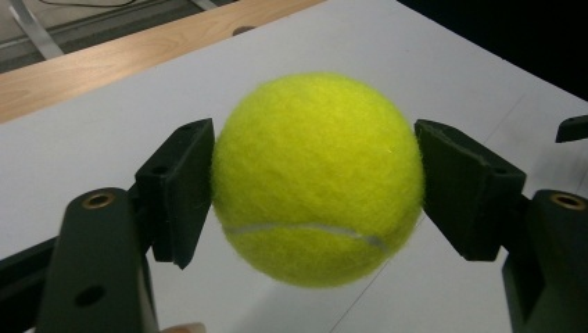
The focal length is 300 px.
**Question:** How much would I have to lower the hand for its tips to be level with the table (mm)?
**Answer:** The tips are 132 mm up.

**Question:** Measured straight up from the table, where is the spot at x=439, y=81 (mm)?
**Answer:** It's 0 mm up.

